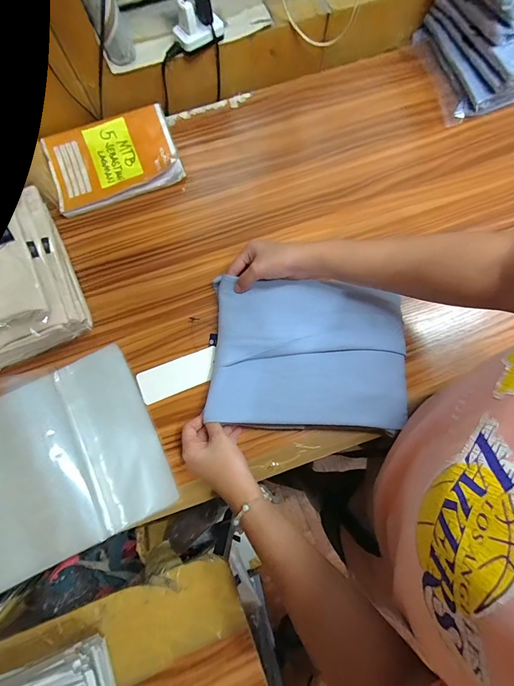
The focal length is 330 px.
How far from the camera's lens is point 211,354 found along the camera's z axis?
1.555 feet

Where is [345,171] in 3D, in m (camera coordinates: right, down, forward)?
(0.147, -0.286, 0.547)

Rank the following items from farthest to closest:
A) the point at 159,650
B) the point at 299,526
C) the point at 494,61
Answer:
the point at 299,526 > the point at 494,61 > the point at 159,650

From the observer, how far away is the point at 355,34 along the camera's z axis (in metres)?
0.585

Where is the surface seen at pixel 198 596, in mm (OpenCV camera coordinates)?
(-72, 308, 399)

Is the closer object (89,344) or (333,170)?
(89,344)

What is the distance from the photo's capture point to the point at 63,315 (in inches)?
15.81

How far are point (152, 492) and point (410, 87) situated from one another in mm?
783

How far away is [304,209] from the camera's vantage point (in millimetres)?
530

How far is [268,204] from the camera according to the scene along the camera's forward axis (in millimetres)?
533

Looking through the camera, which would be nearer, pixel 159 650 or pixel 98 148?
pixel 159 650

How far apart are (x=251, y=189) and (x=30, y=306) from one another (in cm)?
36.5

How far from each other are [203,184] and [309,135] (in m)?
0.203

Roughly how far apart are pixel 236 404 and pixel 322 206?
34.6 centimetres

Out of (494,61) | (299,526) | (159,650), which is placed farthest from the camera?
(299,526)

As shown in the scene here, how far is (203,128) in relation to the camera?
55.9 cm

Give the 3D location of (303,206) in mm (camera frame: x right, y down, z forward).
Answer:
(75, -222, 532)

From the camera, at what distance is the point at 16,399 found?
17.59 inches

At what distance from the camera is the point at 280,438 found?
0.453m

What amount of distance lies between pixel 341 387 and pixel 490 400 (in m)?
0.212

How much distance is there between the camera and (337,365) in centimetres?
43.4

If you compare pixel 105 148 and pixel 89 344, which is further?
pixel 105 148

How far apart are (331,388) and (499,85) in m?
0.545
